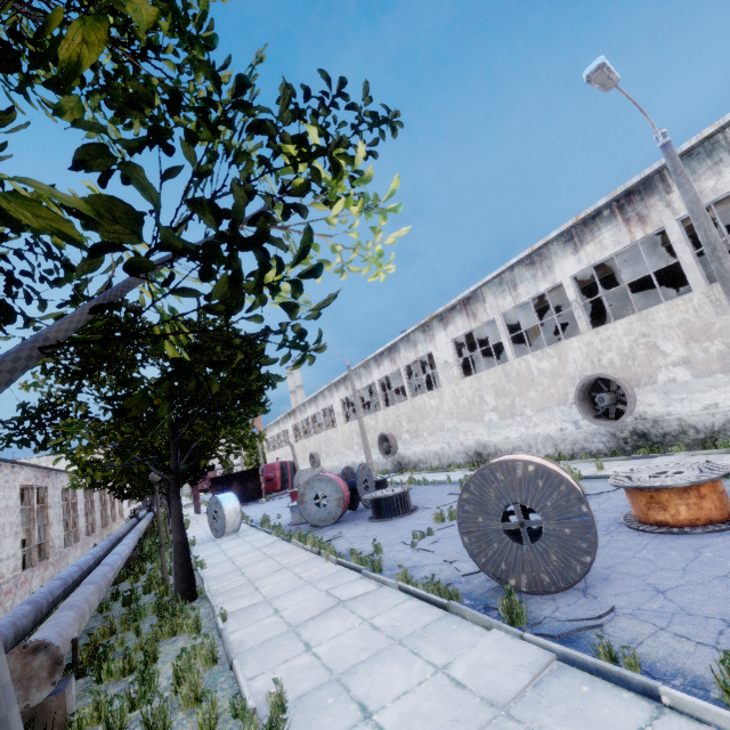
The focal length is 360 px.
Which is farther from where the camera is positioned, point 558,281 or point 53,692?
point 558,281

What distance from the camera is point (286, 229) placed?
3141 millimetres

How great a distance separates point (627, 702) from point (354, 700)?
9.31 feet

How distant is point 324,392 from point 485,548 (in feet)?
119

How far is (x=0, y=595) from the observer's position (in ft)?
37.3

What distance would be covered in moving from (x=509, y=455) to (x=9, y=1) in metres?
7.39

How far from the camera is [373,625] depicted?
5.95 m

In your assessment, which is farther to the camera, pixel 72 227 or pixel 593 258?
pixel 593 258

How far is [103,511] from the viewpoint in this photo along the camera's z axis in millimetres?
30172

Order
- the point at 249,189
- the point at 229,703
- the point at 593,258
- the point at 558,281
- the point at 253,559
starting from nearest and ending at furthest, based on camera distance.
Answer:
the point at 249,189, the point at 229,703, the point at 253,559, the point at 593,258, the point at 558,281

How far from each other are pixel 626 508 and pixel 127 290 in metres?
10.9

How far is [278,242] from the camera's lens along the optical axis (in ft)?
8.04

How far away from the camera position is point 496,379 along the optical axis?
66.9ft

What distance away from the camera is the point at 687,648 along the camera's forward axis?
12.8 ft

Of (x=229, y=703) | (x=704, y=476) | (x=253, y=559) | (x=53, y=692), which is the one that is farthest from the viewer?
(x=253, y=559)

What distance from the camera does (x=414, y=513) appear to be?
1356cm

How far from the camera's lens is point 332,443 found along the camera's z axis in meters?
41.2

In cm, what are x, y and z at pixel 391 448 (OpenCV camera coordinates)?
(215, 673, 2930)

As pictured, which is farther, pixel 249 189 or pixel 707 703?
pixel 707 703

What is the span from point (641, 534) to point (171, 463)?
11.2 m

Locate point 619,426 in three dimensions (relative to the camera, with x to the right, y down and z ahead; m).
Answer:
(10.56, 2.53, 15.12)

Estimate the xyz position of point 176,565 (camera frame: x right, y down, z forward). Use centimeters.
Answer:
(-482, 512, 933)

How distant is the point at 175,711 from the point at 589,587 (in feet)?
20.0
